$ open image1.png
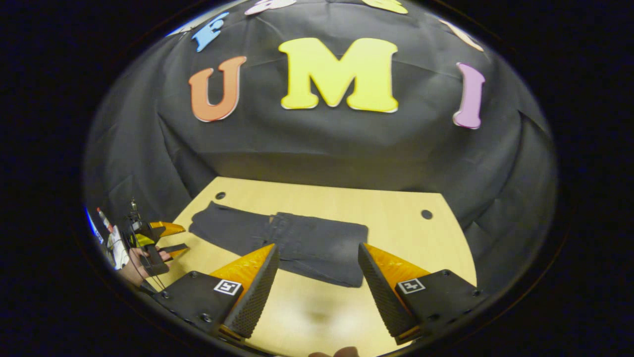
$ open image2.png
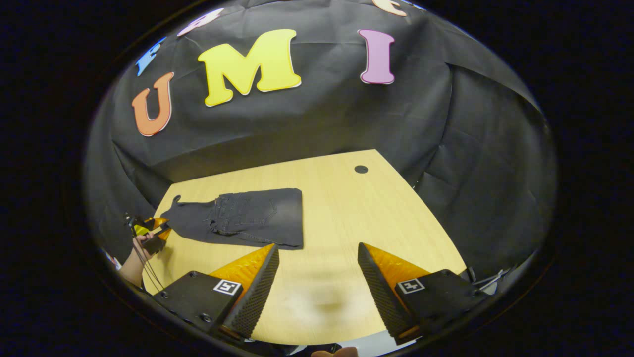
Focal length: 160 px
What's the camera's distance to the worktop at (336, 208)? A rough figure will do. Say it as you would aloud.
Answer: Four hundred eighty-nine millimetres
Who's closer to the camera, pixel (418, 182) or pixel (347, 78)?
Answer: Pixel (347, 78)
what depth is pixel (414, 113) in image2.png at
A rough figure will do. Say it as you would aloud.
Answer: Six hundred one millimetres
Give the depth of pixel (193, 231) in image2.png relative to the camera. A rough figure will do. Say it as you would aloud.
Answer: Three hundred ninety-five millimetres
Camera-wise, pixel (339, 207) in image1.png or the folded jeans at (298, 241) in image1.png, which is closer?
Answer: The folded jeans at (298, 241) in image1.png
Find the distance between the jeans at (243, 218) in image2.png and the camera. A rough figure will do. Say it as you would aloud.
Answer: Four hundred twenty-seven millimetres
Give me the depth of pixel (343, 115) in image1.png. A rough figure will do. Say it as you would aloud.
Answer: Four hundred fifty-eight millimetres
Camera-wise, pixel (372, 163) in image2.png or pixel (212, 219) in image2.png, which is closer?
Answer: Pixel (212, 219) in image2.png
